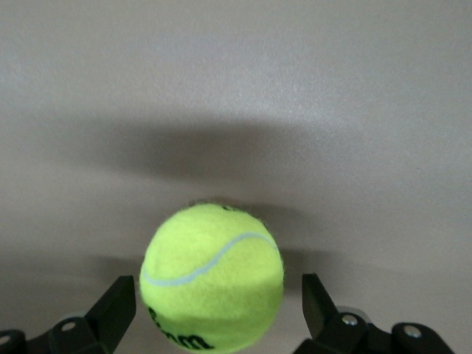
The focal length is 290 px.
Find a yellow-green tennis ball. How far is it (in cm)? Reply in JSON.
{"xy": [212, 276], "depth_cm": 11.4}
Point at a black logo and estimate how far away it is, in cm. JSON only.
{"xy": [194, 342], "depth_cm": 11.7}
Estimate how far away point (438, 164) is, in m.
0.15
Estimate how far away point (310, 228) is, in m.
0.16
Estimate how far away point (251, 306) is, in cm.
11.9
